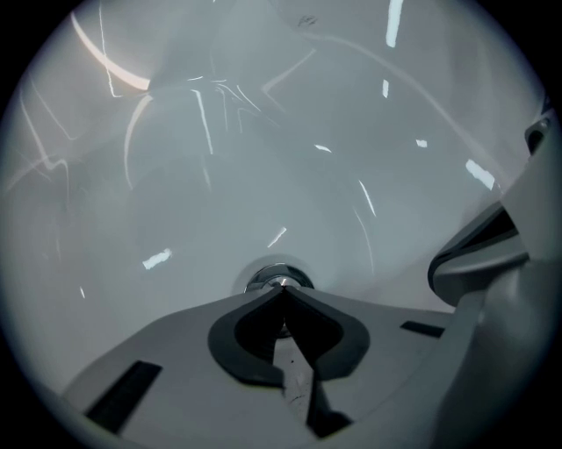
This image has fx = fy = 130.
> When you look at this photo, can you tell me which of the two, the spot at 296,103 or the spot at 277,255, is positioned farther away from the camera that took it?
spot at 296,103
> Tell me: the spot at 312,203 or the spot at 342,183, which is nearer the camera?
spot at 312,203
> please estimate depth for the spot at 191,188
Measure in centimetres. Leave out the unit.
11.6
> Please estimate how far the spot at 245,171 lies from the spot at 342,183. Measure in centimetres. Leave out the unit.
13.1
> Next, the distance between the spot at 277,255 and the spot at 312,203. Measure in centimetres. Leave out the unit.
7.1
